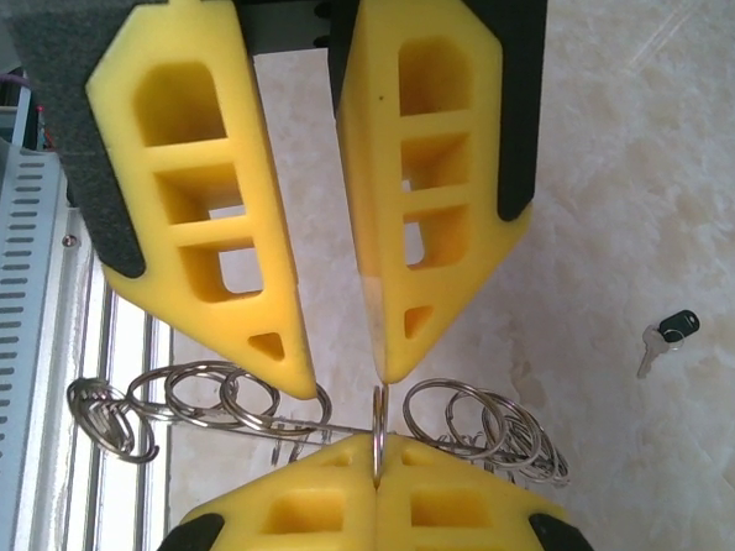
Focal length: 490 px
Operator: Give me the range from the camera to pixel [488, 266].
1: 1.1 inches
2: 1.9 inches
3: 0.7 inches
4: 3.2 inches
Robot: 4
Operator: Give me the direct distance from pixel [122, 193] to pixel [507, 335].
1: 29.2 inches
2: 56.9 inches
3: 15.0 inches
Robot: 3
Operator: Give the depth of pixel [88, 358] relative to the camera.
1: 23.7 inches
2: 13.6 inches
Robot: 2
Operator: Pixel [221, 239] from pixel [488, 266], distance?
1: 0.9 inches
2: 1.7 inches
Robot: 2
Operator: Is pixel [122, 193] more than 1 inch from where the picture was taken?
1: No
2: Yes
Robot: 2
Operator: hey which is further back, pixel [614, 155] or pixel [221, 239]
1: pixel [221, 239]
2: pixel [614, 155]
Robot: 2
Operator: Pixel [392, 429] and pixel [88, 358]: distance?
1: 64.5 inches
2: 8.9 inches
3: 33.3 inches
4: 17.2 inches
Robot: 2
